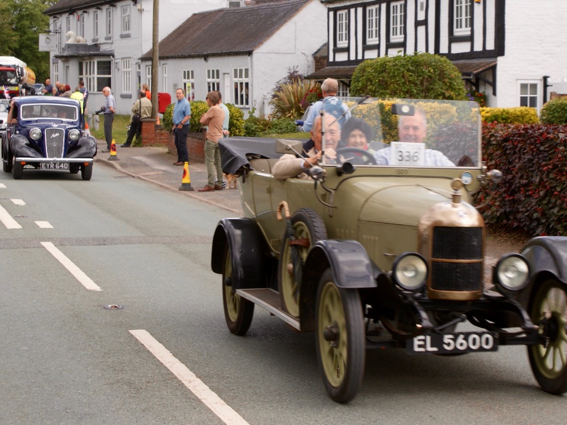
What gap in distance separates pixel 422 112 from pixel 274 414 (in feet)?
8.21

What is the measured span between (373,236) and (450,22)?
2621 centimetres

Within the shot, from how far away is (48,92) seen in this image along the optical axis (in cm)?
4173

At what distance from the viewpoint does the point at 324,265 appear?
5.58 m

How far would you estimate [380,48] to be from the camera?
34.9 m

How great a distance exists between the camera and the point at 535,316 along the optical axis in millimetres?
5754

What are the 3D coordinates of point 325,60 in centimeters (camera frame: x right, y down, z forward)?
(200, -730, 4282)

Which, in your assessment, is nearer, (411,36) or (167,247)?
(167,247)

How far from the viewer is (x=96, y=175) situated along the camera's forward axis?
22196 millimetres

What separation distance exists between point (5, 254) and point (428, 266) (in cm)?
697

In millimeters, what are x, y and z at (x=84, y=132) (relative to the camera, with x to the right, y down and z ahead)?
(-4701, -1890, 21213)

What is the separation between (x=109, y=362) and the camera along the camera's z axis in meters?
6.35

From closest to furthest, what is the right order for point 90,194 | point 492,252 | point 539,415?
point 539,415 → point 492,252 → point 90,194

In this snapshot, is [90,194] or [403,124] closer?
[403,124]

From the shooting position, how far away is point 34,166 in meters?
20.3

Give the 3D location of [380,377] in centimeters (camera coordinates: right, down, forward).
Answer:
(65, 112, 605)

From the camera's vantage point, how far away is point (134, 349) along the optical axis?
22.1 ft

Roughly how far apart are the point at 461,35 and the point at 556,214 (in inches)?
801

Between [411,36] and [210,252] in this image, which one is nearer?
[210,252]

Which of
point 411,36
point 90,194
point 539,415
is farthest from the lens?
point 411,36

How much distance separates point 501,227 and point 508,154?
1141mm

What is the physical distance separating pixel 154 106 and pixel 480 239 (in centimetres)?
2555

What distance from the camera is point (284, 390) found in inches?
225
